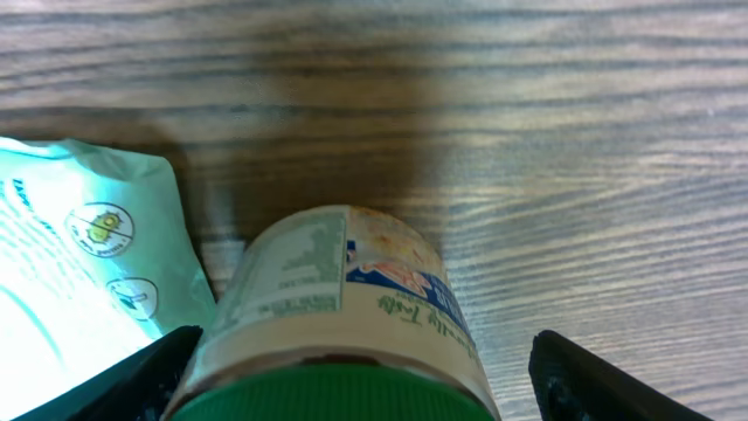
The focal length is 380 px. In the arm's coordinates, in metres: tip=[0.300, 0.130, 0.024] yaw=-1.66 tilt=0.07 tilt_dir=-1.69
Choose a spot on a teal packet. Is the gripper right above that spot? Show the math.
Teal packet: pixel (105, 287)
Spot straight below the gripper: (363, 276)
Offset right in the picture ≈ -0.063 m
Offset up in the picture ≈ 0.017 m (measured in the arm's xy plane; from this camera angle, the point appears below the landing spot)
Picture right, in the arm's axes = (cos(yaw), sin(yaw)) = (cos(-1.66), sin(-1.66)) = (-0.089, -0.996)
Picture up, in the arm's axes = (-sin(yaw), cos(yaw)) = (0.996, -0.089)
Move = offset right × picture right + offset up × picture up = -0.063 × (-0.089, -0.996) + 0.017 × (0.996, -0.089) = (0.023, 0.061) m
Target = tip + move = (0.300, 0.130) + (0.023, 0.061) = (0.323, 0.191) m
Length of the move = √(0.023² + 0.061²) = 0.065 m
Lined up (within 0.02 m)? 0.065 ≥ 0.02, so no
